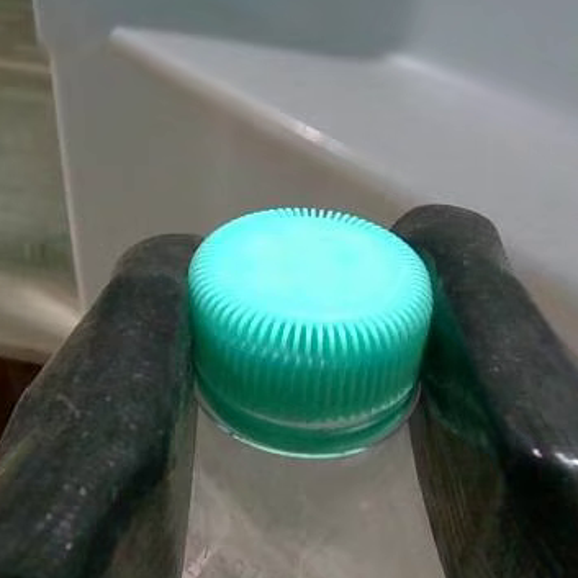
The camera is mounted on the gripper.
- Do you know how wide the green cap seen at <310, 298> is?
(1) 4 millimetres (2) 8 millimetres (3) 26 millimetres (4) 14 millimetres
- (3)
